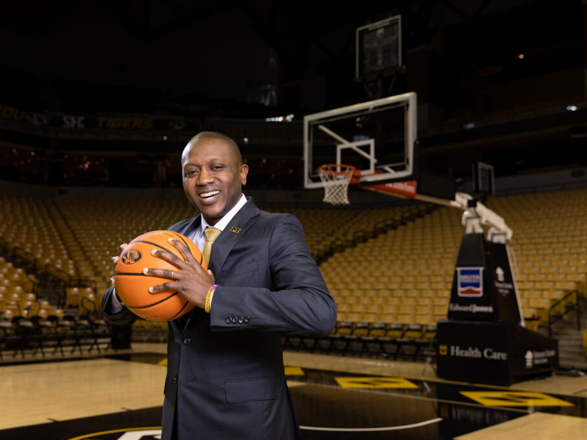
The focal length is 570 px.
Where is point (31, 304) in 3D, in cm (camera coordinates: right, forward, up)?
(-552, 1192, -178)

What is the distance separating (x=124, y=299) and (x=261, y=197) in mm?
19825

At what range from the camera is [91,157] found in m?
23.9

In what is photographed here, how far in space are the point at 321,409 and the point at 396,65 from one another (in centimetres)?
587

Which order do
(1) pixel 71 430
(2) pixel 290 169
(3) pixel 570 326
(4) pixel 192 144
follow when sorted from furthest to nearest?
(2) pixel 290 169
(3) pixel 570 326
(1) pixel 71 430
(4) pixel 192 144

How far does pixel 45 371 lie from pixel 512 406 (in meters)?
6.94

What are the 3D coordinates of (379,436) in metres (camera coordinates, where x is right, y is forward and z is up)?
(0.76, 5.03, -1.93)

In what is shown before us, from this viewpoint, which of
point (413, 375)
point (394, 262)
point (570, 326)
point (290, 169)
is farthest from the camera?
point (290, 169)

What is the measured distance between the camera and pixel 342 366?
395 inches

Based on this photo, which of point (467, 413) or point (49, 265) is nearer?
point (467, 413)

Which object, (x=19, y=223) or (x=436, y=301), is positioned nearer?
(x=436, y=301)

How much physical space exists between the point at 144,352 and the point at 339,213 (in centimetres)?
1053

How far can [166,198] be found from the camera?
21.5m

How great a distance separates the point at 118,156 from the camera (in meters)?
22.2

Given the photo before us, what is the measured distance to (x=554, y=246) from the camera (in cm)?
1246

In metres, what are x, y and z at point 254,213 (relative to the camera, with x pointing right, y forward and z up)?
(-0.12, 1.82, 0.02)

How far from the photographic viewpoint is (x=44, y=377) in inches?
330

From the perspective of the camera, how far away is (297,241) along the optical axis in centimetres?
171

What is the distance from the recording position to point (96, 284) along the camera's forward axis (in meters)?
14.3

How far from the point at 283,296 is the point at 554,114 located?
1714 cm

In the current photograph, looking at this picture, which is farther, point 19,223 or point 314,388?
point 19,223

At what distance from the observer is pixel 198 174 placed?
1781 mm

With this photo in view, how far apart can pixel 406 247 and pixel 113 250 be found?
812 centimetres
